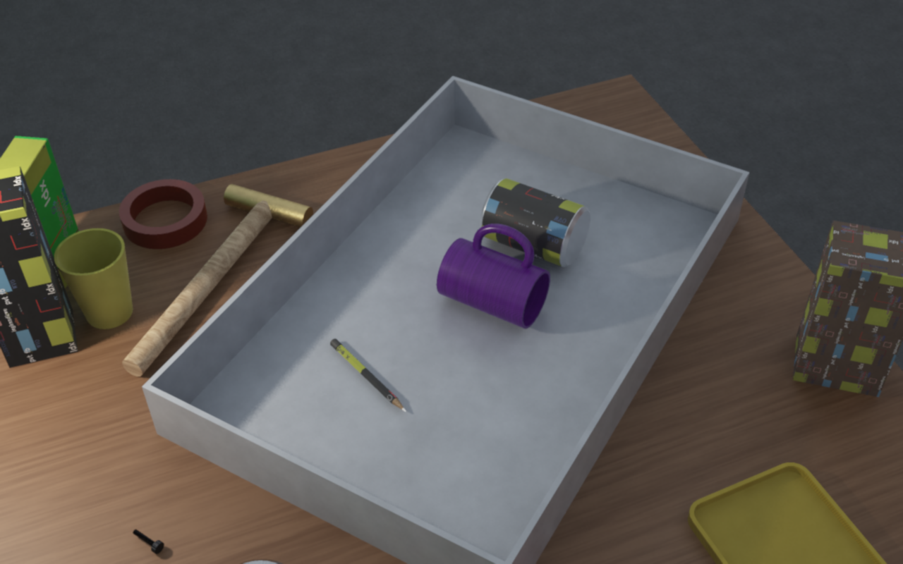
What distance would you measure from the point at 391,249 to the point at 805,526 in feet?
1.82

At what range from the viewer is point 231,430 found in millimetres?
1026

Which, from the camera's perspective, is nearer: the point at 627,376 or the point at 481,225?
the point at 627,376

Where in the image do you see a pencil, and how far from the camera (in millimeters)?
(366, 374), 1156 millimeters

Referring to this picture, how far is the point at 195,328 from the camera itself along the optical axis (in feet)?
4.00

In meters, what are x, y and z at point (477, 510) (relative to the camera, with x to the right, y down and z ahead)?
(0.025, 0.217, 1.046)

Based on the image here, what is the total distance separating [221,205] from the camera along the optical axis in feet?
4.48

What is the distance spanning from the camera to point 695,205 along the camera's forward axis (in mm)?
1351

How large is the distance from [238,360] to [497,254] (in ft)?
0.99

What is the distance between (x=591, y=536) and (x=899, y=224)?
152.9 cm

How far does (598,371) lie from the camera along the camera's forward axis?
1167 mm

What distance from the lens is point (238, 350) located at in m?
1.19

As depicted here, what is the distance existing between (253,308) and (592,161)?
18.80 inches

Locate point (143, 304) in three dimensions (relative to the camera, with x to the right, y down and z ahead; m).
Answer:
(-0.348, 0.025, 1.247)

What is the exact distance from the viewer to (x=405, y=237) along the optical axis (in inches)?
51.87

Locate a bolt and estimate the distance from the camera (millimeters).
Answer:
(154, 546), 1013 millimeters

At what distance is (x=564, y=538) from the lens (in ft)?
3.37

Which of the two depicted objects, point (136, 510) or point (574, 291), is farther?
point (574, 291)

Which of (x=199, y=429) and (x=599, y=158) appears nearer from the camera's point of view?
(x=199, y=429)
